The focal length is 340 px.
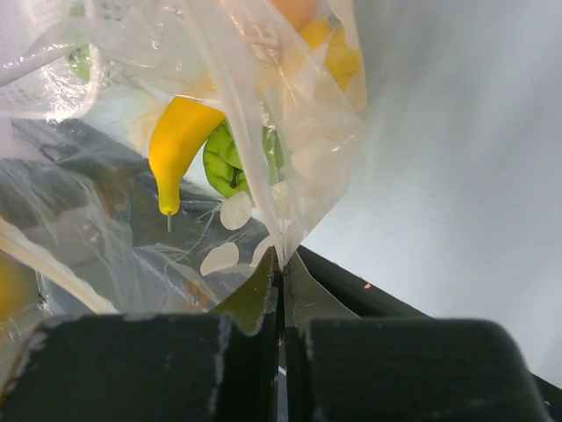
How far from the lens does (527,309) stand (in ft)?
0.795

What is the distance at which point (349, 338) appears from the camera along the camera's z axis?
3.5 centimetres

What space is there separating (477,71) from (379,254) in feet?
0.503

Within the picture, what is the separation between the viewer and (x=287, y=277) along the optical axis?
4.31 inches

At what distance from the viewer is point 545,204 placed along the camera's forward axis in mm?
220

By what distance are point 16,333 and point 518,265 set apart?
106.5 centimetres

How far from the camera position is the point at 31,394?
3.2 cm

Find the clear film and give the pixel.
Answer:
(303,141)

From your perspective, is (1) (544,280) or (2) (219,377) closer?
(2) (219,377)

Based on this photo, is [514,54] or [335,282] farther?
[335,282]

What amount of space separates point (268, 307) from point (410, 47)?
0.226 meters

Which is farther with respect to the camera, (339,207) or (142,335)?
(339,207)

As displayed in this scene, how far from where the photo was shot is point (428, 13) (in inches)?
8.98

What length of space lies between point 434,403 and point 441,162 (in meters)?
0.243

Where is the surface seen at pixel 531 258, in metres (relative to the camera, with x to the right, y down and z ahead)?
(0.168, 0.033, 0.232)

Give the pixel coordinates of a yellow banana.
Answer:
(180, 141)

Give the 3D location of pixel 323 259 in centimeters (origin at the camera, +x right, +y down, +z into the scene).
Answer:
(3.9, 4.8, 33.8)

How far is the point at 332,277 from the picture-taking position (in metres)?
0.337

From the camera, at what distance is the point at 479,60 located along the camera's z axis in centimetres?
21.8
